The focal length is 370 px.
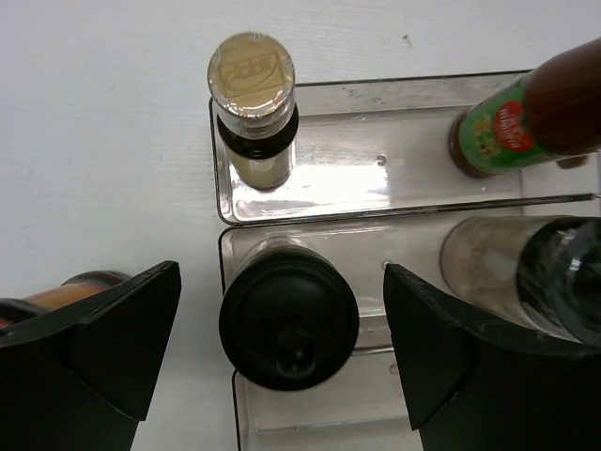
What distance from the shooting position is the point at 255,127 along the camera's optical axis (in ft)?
0.42

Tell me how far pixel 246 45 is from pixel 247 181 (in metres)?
0.14

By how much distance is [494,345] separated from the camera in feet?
0.22

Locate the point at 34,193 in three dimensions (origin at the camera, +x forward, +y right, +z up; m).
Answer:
(0.261, -0.186, 0.026)

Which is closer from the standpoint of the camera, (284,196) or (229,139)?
(229,139)

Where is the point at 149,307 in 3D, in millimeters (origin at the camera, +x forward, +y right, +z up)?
(120, -47, -26)

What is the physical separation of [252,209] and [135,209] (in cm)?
8.4

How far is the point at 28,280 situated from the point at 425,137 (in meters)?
0.31

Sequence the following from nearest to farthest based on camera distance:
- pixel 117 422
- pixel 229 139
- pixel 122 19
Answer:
pixel 117 422 < pixel 229 139 < pixel 122 19

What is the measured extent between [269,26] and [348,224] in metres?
0.15

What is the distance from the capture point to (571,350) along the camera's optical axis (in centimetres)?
6.1

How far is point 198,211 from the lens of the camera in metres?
0.27

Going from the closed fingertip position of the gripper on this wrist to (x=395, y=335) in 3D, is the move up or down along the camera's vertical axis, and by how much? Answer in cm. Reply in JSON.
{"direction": "down", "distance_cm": 2.1}

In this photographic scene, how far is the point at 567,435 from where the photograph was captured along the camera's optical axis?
53 mm

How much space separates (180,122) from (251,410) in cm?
21.7

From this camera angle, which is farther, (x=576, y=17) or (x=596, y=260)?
(x=576, y=17)

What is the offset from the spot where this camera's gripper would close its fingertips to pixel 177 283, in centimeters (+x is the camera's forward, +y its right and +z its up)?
(-0.2, -4.1, -0.5)

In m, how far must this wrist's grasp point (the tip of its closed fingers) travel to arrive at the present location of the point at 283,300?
0.02

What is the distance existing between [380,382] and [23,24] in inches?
14.42

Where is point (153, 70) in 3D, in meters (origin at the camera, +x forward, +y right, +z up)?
(0.264, -0.101, 0.114)

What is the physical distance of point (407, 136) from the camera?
0.27 m

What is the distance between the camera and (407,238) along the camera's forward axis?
275mm

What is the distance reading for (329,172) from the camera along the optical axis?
0.27 metres

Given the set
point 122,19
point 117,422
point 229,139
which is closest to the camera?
point 117,422

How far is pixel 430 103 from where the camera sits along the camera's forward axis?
27.1 centimetres

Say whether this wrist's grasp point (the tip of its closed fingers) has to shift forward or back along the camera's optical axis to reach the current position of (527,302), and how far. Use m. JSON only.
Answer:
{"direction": "forward", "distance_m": 0.033}

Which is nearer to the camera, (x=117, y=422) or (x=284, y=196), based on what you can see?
(x=117, y=422)
